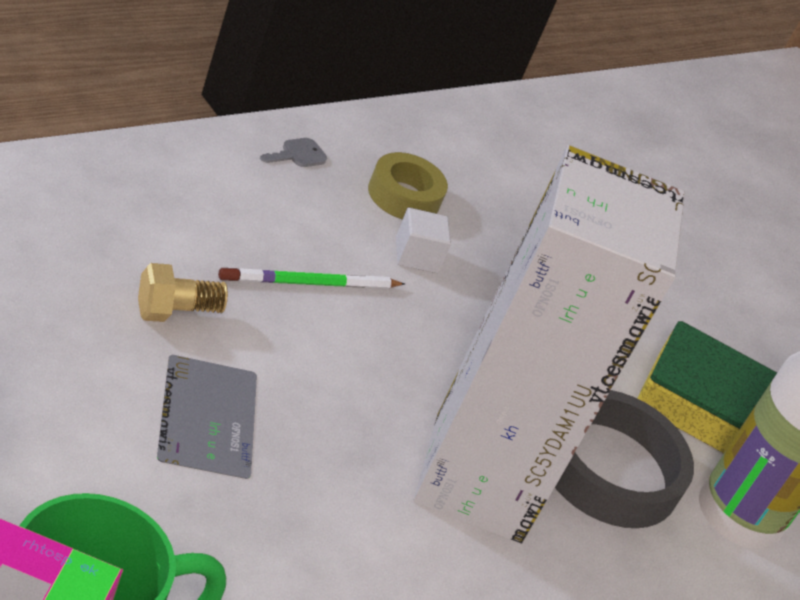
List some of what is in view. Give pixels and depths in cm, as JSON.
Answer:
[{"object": "box", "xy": [552, 342], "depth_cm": 84.7}, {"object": "pencil", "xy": [307, 278], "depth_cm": 104.5}]

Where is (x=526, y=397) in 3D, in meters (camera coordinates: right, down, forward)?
(0.068, 0.053, 0.873)

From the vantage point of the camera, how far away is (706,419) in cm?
104.8

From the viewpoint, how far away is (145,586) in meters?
0.763

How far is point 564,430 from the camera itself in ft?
2.894

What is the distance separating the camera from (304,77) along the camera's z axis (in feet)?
9.022

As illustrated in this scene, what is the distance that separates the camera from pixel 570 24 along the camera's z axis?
343.4 centimetres

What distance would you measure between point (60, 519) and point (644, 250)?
31.4 cm

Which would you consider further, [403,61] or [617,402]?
[403,61]

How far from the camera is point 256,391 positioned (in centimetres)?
96.4

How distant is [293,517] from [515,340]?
164 millimetres

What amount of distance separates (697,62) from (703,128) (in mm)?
107

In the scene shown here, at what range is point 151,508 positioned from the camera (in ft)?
2.866

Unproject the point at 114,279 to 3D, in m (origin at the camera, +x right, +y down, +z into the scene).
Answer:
(-0.176, -0.013, 0.996)

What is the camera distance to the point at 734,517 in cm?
99.0

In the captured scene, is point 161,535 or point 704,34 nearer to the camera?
point 161,535

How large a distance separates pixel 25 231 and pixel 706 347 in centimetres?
45.1

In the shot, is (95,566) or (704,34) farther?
(704,34)
